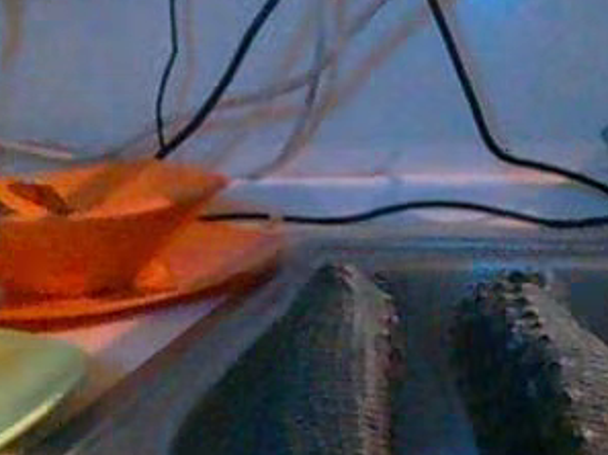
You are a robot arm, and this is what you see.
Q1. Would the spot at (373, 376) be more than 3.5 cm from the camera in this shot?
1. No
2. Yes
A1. 2.

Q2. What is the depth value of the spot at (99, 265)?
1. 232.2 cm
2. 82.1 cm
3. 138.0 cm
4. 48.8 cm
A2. 4.

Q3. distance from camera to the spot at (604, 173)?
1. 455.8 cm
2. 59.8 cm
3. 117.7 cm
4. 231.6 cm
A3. 2.

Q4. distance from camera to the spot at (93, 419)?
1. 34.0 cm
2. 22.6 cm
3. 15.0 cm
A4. 1.

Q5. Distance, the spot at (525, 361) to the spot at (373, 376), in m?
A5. 0.014 m

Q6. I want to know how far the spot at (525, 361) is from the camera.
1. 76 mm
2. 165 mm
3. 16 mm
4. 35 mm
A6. 1.

